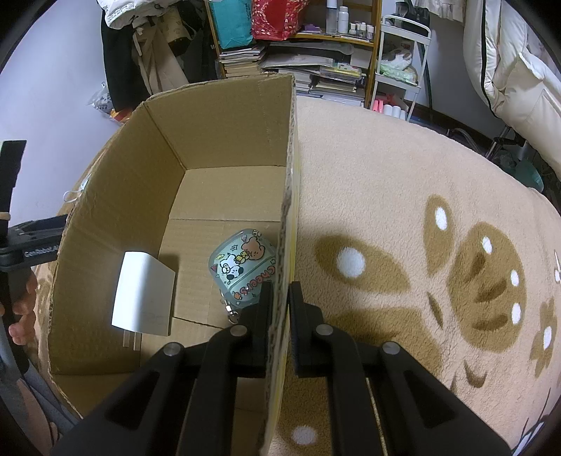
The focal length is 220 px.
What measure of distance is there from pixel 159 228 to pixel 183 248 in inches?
1.43

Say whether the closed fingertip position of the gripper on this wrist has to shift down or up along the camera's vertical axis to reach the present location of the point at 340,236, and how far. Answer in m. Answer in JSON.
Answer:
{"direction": "up", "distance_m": 0.032}

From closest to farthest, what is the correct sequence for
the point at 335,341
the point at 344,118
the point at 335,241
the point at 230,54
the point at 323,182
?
the point at 335,341
the point at 335,241
the point at 323,182
the point at 344,118
the point at 230,54

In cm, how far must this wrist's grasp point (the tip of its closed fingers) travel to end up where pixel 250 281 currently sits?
3.4

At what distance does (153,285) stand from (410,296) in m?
0.22

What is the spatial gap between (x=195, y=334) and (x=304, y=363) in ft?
0.45

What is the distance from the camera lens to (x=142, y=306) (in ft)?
0.45

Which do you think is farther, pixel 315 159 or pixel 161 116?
pixel 315 159

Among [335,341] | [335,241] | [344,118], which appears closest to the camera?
[335,341]

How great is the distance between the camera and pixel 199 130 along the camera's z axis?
0.19 metres

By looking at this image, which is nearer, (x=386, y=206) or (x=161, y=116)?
(x=161, y=116)

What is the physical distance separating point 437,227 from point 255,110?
218 mm

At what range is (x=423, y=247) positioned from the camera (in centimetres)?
18.4

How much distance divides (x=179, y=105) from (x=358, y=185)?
0.654 ft

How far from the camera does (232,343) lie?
0.07m

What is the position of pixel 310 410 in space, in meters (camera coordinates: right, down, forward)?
(0.024, 0.143, 0.129)

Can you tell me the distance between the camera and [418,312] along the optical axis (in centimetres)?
15.8

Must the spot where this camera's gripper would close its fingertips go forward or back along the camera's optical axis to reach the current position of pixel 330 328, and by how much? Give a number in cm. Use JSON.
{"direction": "back", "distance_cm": 5.3}

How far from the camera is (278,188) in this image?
0.22 meters

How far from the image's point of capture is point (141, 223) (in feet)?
0.57

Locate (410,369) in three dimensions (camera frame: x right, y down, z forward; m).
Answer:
(0.043, 0.046, 0.052)

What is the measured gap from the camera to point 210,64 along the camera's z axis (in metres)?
0.80

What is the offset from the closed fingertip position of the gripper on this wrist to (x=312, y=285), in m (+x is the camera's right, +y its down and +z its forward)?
(0.026, 0.008, 0.049)

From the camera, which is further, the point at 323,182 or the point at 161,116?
the point at 323,182

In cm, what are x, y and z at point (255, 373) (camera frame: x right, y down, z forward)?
(-0.9, 5.0, 6.5)

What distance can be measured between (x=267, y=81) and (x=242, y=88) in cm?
2.2

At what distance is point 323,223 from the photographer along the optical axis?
0.669ft
